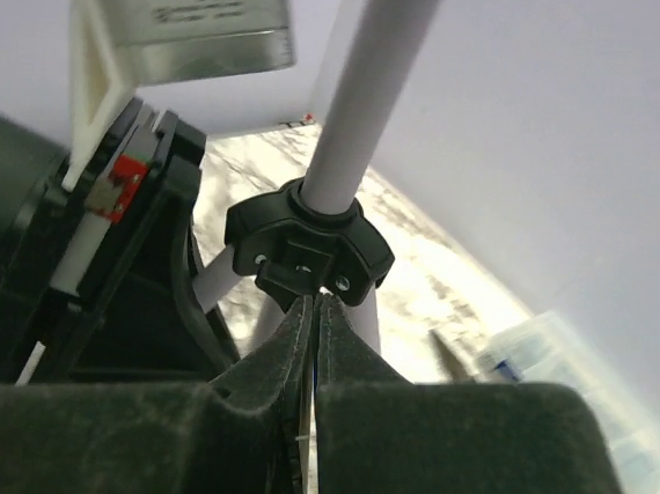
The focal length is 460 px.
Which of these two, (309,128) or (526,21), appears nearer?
(526,21)

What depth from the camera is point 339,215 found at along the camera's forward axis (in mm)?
162

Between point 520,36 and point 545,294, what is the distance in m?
0.326

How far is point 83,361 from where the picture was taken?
0.156 meters

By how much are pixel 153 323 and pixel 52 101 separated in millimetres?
502

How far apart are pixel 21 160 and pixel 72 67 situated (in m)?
0.045

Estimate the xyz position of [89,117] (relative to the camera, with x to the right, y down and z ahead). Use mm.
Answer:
(-57, -31, 108)

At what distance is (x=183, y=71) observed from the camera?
0.353 feet

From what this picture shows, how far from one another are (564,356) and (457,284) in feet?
0.508

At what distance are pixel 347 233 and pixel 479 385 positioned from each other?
13.2 cm

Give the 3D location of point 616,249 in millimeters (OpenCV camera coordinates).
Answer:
(334, 3, 518)

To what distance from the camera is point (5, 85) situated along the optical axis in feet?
1.620

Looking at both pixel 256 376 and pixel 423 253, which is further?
pixel 423 253

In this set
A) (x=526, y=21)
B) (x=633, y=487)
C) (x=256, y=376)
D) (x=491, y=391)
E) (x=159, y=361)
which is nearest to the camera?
(x=491, y=391)

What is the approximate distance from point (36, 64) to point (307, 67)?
1.291 feet

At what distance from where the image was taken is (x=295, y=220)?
160mm

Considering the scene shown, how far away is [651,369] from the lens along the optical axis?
1.710 ft

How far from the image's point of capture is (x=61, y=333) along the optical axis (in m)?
0.140

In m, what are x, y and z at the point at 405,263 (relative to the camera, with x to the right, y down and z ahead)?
(0.101, 0.021, 0.603)

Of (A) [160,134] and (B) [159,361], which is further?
(B) [159,361]

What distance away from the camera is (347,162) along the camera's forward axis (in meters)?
0.149

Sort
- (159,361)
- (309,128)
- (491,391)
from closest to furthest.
(491,391) → (159,361) → (309,128)

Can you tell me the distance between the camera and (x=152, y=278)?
146mm
